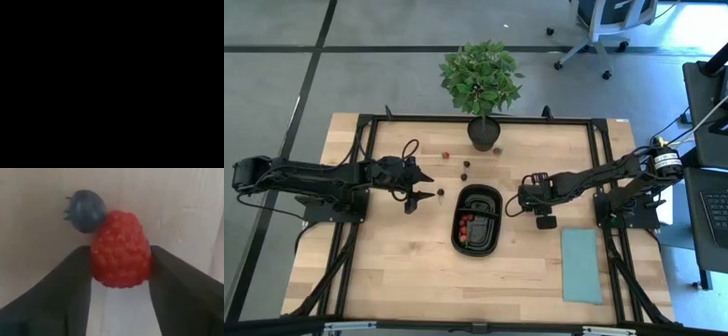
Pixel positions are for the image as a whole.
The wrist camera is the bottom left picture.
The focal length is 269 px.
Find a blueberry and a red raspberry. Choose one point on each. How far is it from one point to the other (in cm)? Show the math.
Blueberry: at (88, 211), depth ≈ 9.4 cm
Red raspberry: at (121, 248), depth ≈ 9.3 cm
Gap across the image ≈ 1.7 cm
Depth gap = 9.4 - 9.3 = 0.1 cm
Total distance = sqrt(gap across the image^2 + depth gap^2) = sqrt(1.7^2 + 0.1^2) = 1.7 cm
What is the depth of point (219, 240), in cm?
11.5
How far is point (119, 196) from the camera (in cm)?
10.1
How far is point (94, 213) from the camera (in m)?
0.095
